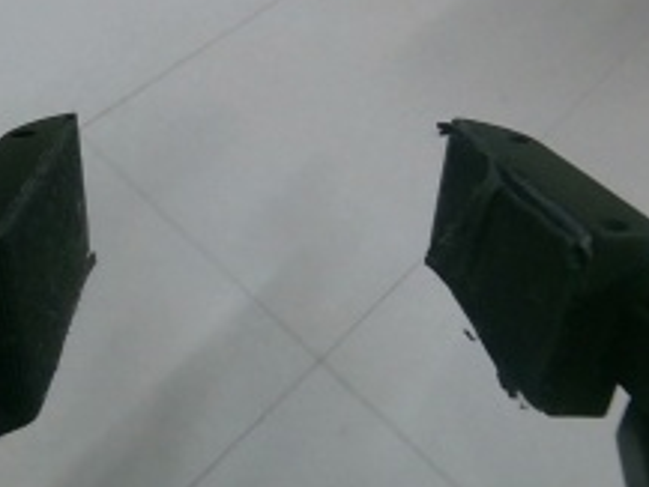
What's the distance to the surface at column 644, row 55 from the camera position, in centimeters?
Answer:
~21.7 centimeters
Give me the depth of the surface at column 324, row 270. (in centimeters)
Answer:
~16.4 centimeters
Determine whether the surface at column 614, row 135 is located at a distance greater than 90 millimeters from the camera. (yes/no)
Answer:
yes
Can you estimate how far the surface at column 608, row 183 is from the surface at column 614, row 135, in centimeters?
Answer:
~1.8 centimeters
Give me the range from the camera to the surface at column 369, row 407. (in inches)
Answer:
~5.8 inches
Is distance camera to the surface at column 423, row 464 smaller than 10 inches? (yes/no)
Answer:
yes
